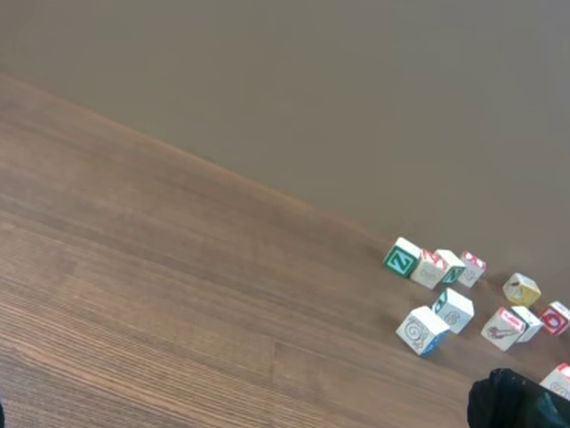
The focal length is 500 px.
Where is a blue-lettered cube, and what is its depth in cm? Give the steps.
Pixel: (422, 329)
Endpoints: (408, 315), (437, 344)
Apparent size = √((437 - 408)² + (344 - 315)²) = 41 px
True size ≈ 3.5 cm
Distance from the camera = focal length · true size / apparent size = 500 · 3.5 / 41 = 42.7 cm
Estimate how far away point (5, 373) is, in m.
0.272
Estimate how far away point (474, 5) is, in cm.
51.3
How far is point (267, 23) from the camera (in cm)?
54.3
